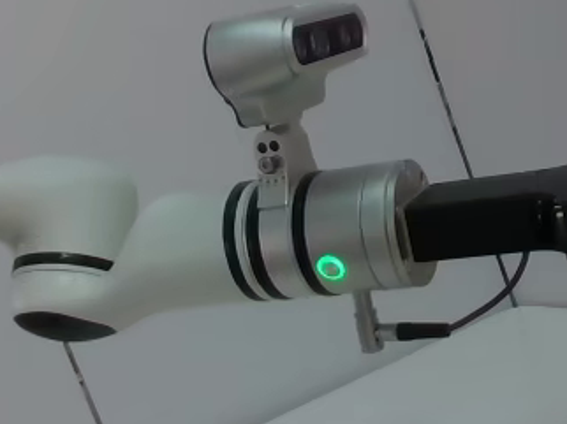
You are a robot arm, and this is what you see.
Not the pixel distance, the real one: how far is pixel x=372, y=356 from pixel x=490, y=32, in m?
It comes to 0.311 metres.
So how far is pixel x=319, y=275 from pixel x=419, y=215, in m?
Looks like 0.059 metres.
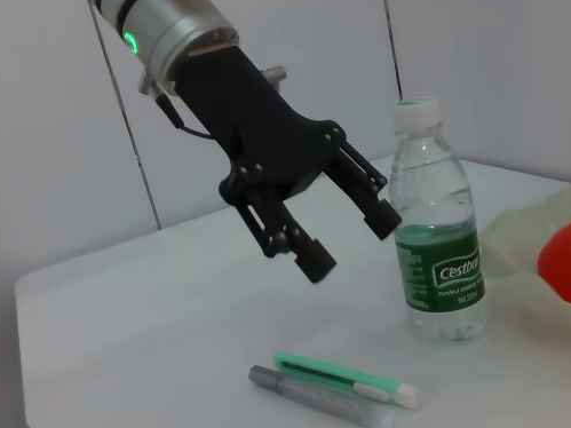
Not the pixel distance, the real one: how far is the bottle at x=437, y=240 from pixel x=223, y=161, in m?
It comes to 0.557 metres.
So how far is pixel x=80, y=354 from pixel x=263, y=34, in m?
Looks like 0.523 metres.
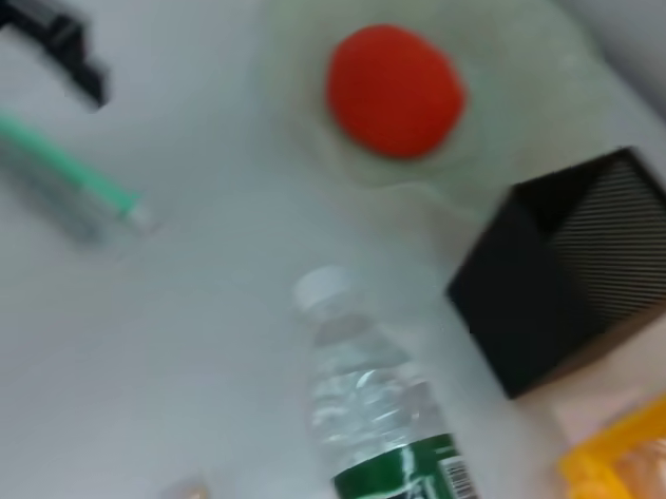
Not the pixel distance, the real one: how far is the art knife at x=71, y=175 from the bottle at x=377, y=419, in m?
It comes to 0.219 metres.
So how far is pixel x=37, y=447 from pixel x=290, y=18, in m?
Looks like 0.281 metres.
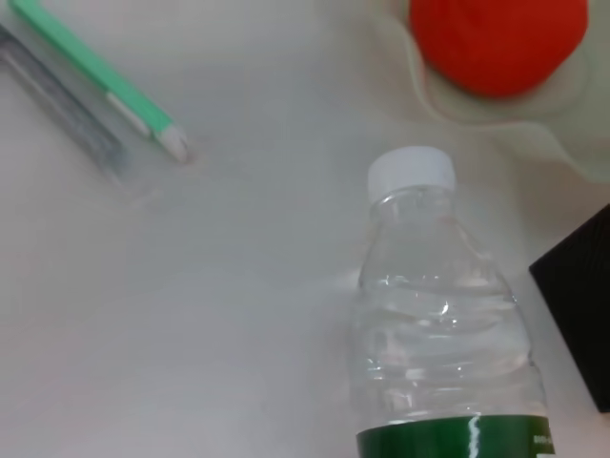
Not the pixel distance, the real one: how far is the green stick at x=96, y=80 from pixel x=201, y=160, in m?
It comes to 0.062 metres.
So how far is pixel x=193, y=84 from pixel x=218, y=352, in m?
Looks like 0.138 metres.
